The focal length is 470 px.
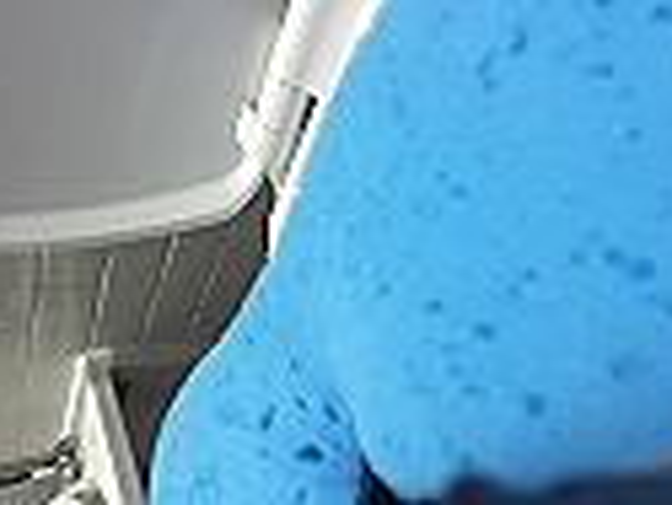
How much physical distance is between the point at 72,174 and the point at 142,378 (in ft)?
2.184

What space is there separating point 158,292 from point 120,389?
0.209 metres

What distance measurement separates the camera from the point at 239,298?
823mm

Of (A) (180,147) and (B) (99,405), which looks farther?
(B) (99,405)

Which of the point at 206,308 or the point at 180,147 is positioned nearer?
the point at 180,147

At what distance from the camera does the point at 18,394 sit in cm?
73.3

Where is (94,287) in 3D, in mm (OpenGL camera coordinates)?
(-341, -49, -649)

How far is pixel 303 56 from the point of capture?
0.197 metres

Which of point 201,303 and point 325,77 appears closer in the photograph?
point 325,77

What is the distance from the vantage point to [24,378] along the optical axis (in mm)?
712

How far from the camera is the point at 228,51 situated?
0.686 feet

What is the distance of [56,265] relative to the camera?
0.592 m

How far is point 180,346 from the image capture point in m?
0.837

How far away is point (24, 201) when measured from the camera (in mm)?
219

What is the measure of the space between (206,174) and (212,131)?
2.3 centimetres

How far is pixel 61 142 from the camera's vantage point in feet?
0.691

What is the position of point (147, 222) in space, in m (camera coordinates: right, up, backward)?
(-0.096, 0.015, -0.236)

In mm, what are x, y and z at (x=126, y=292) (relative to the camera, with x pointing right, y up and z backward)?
(-312, -60, -687)

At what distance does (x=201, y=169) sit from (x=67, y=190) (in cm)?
6.5

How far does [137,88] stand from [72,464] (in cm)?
77.9
